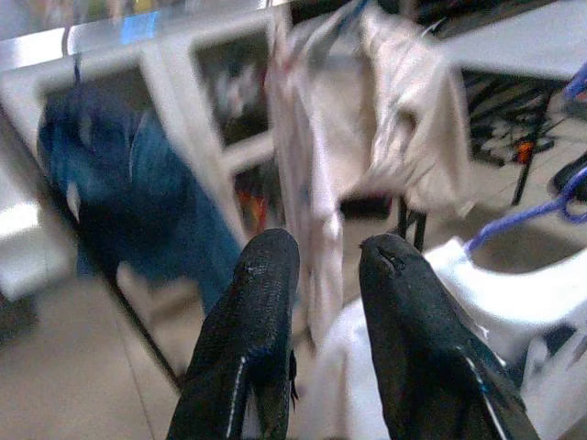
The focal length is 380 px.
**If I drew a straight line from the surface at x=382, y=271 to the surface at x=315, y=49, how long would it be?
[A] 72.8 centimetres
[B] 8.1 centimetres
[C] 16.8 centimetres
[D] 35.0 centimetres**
A

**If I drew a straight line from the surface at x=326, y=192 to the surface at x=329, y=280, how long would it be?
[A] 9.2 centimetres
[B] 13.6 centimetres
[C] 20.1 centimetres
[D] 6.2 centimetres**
C

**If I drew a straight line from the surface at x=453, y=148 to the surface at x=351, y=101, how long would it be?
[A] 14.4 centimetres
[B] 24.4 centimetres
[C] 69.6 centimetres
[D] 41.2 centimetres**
B

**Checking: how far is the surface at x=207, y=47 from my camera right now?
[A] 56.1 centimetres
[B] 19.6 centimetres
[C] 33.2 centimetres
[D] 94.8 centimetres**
D

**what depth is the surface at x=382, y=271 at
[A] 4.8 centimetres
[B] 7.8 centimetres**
B

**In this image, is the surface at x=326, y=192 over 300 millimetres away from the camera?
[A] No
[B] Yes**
B

